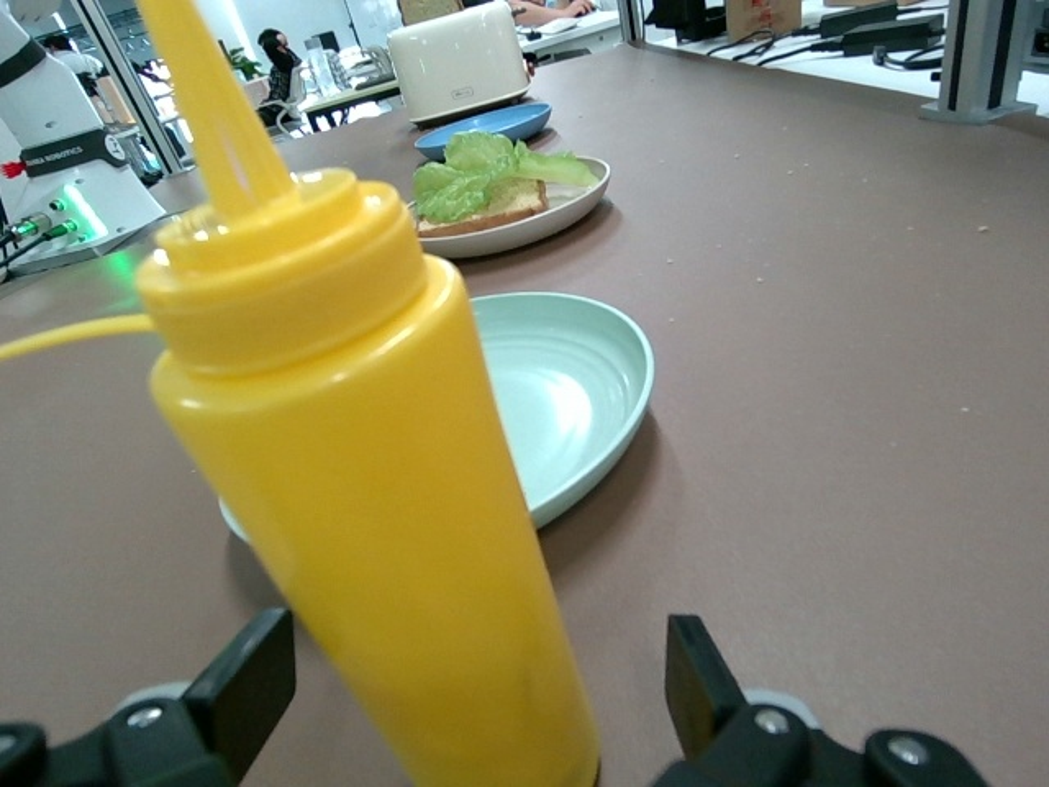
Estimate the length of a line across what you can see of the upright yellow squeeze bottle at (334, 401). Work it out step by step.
True size ≈ 4.2 cm
Opposite edges: (185, 446), (482, 358)
Size in pixels = √((482 − 185)² + (446 − 358)²) = 310 px
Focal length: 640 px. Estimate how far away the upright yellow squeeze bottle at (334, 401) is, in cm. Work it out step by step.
Depth = focal length × true size ÷ size in pixels = 640 × 4.2 ÷ 310 = 8.7 cm
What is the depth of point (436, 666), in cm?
10.6
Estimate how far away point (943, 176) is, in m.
0.425
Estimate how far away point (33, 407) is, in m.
0.472
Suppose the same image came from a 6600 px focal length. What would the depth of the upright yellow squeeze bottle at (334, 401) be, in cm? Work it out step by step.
Depth = focal length × true size ÷ size in pixels = 6600 × 4.2 ÷ 310 = 89.4 cm
